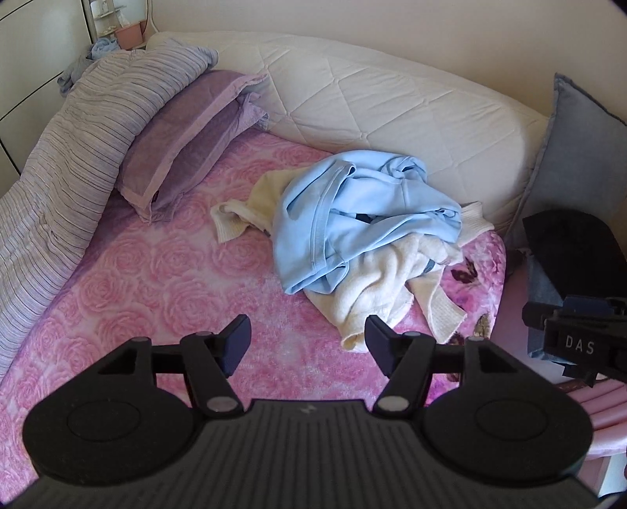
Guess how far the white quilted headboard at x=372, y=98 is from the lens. 59.8 centimeters
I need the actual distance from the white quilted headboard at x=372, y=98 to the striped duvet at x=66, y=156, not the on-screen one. 76.2 centimeters
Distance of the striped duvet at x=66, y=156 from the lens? 51.0 centimeters
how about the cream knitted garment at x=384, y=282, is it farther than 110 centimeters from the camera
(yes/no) no
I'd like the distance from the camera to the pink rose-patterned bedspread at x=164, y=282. 55.0 centimeters
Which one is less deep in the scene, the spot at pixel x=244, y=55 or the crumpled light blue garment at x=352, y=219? the crumpled light blue garment at x=352, y=219
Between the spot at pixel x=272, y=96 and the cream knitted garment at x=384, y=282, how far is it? 58.1 centimeters
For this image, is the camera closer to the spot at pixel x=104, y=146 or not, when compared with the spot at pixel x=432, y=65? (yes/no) yes
